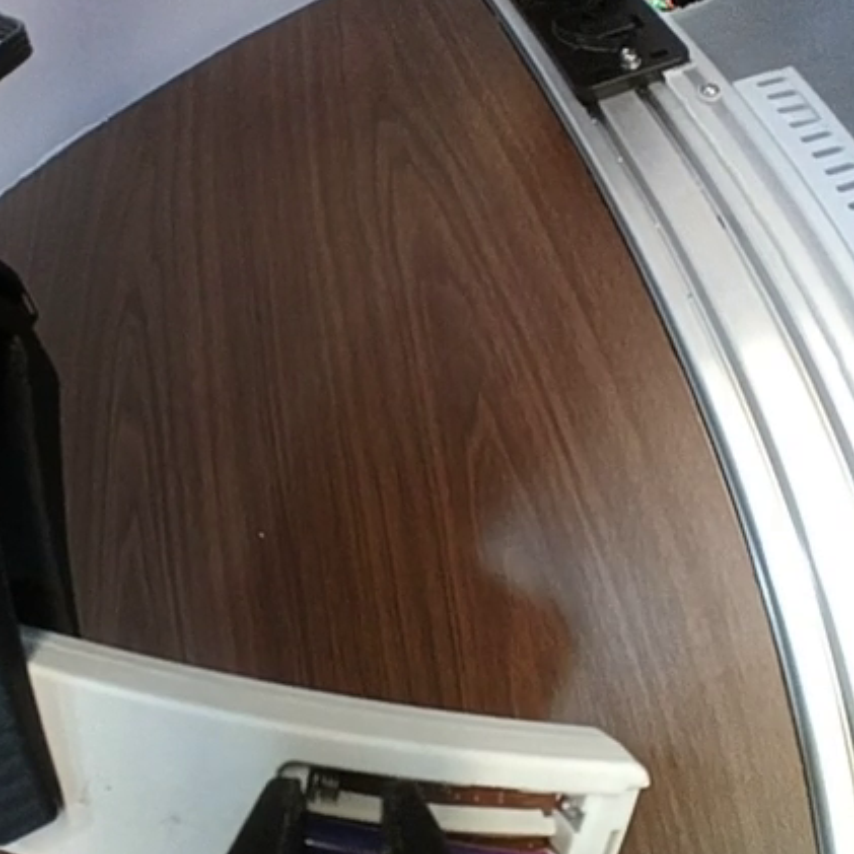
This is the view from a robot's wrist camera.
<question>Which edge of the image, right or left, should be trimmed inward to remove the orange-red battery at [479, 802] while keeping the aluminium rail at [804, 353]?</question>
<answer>Left</answer>
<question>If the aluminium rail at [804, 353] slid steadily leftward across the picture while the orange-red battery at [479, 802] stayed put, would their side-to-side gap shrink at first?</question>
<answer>Yes</answer>
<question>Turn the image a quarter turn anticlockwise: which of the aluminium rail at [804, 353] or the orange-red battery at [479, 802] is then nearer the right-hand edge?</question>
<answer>The orange-red battery</answer>
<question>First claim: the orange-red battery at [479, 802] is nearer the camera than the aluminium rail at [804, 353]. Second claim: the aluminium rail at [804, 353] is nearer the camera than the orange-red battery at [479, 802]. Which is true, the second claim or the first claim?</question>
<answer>The first claim</answer>
